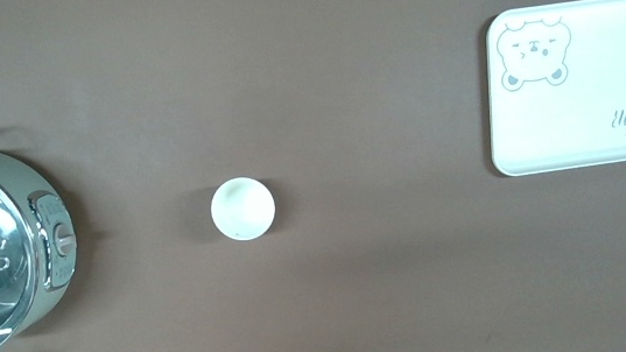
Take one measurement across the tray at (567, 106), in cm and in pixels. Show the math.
Actual span ≈ 22.3 cm
Edge pixels: (554, 3), (562, 169)
Span in the image = √((562 - 554)² + (169 - 3)²) = 166 px
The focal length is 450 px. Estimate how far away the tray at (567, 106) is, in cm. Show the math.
Depth = focal length · actual span / span in the image = 450 · 22.3 / 166 = 60.5 cm
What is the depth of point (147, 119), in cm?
61.2
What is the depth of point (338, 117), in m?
0.621
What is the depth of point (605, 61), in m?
0.619
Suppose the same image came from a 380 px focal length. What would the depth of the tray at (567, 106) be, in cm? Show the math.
Depth = focal length · actual span / span in the image = 380 · 22.3 / 166 = 51.0 cm
